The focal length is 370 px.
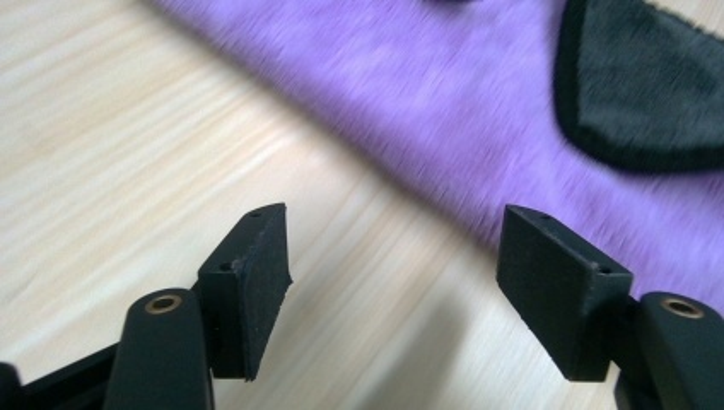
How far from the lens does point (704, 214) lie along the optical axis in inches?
5.36

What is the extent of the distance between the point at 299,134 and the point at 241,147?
0.023m

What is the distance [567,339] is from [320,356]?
68 mm

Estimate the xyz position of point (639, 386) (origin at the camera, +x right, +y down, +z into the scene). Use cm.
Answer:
(4.5, 3.0, 6.0)

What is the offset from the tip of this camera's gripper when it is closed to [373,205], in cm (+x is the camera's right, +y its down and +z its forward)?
(-0.6, -0.7, 2.2)

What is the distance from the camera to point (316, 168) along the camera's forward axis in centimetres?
14.1

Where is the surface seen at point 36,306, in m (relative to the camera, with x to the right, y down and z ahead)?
(-0.097, 0.030, 0.109)

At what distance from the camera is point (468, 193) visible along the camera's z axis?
126 millimetres

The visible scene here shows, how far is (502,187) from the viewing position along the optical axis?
0.129m

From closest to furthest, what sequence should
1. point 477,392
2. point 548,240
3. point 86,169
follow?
1. point 548,240
2. point 477,392
3. point 86,169

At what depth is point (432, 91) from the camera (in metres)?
0.149

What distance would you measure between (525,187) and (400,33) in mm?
88

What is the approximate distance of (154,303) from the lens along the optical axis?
6.4 centimetres

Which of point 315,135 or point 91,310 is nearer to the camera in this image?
point 91,310

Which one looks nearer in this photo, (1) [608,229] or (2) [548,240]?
(2) [548,240]

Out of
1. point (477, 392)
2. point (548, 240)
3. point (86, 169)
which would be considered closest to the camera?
point (548, 240)

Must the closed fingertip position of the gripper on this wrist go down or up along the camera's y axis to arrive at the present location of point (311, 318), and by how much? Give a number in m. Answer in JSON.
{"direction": "down", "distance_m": 0.028}

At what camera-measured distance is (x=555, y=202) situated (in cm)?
13.0

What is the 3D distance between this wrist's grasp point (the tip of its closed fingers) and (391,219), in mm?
21

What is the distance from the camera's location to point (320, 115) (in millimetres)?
146

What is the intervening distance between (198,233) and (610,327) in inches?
4.59

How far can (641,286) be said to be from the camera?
0.111 meters

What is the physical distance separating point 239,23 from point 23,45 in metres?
0.093

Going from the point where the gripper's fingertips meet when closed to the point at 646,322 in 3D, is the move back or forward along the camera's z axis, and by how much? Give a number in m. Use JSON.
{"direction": "back", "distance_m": 0.053}

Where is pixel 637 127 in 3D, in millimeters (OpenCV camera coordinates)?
(108, -31, 145)

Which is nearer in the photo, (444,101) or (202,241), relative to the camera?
(202,241)

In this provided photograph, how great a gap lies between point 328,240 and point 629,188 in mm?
114
